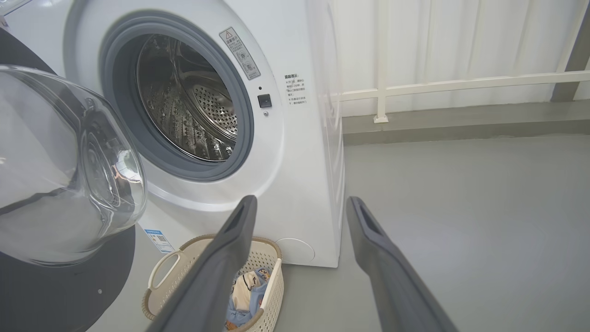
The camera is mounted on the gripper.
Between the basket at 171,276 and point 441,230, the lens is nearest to the basket at 171,276.
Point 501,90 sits 101.6 centimeters from the camera.
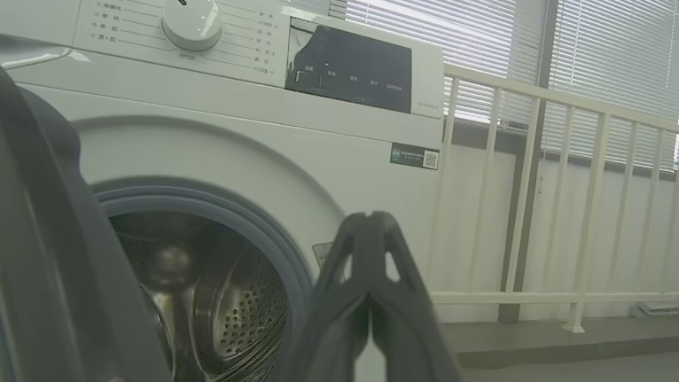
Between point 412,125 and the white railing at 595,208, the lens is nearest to point 412,125.
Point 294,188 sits 47.8 centimeters from the camera.
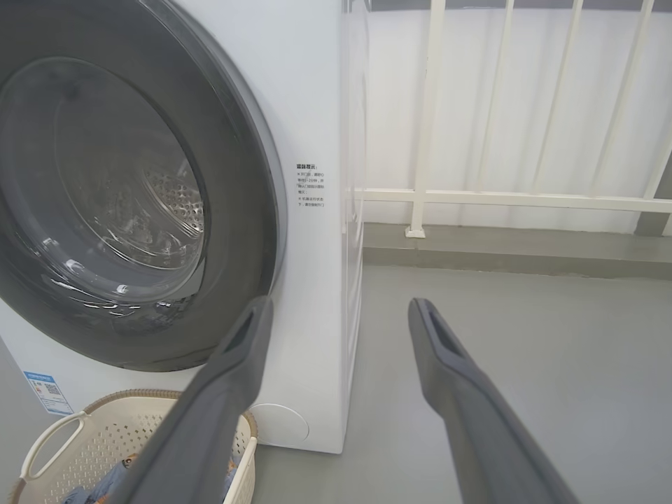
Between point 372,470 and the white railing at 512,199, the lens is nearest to point 372,470.
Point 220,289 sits 38.5 centimeters from the camera.
